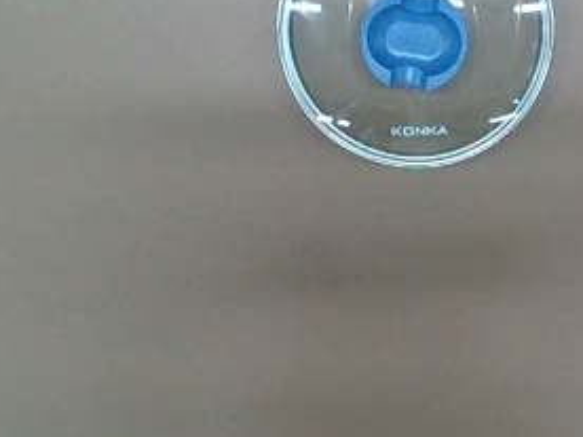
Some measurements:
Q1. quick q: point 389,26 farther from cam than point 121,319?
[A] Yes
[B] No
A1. B

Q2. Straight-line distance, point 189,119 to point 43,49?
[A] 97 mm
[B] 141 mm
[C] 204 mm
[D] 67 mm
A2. A

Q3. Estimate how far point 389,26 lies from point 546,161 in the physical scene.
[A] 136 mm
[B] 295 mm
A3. A

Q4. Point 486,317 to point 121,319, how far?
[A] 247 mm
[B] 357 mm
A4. A

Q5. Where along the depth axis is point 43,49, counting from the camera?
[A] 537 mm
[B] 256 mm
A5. A

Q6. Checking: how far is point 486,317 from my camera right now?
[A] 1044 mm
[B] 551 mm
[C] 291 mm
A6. B

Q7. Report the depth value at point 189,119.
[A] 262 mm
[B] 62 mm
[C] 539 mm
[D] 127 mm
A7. C

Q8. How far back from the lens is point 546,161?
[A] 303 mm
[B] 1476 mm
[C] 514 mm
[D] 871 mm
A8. C

